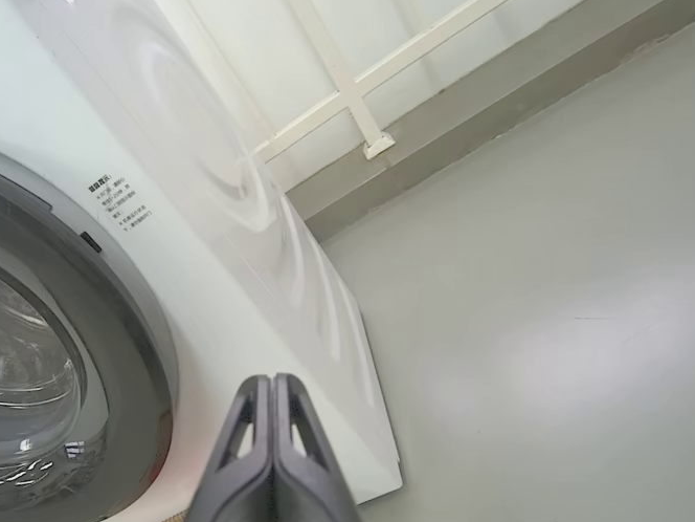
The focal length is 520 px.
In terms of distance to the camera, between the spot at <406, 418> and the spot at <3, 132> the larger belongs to the spot at <406, 418>.
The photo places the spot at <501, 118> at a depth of 127 centimetres.
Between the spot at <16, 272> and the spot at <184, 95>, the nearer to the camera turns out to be the spot at <16, 272>.
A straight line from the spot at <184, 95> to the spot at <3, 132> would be 25 centimetres long.
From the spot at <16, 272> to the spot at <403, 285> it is 70 centimetres.
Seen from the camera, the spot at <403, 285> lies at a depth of 97 centimetres.
